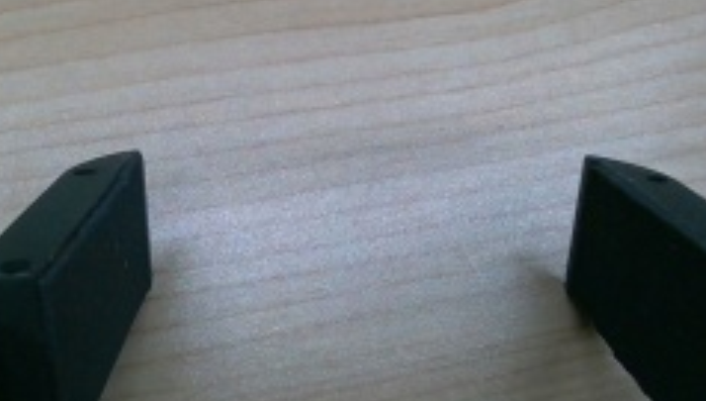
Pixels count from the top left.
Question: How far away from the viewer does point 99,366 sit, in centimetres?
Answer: The depth is 7.2 centimetres.

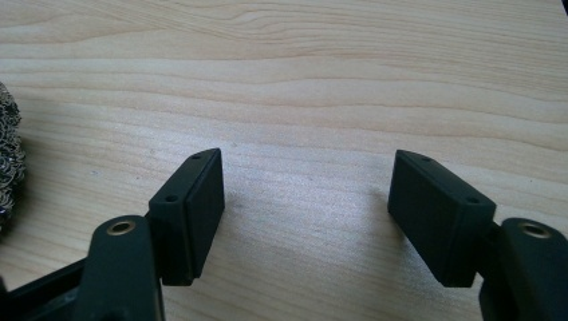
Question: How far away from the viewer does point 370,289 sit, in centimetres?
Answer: The depth is 9.4 centimetres.

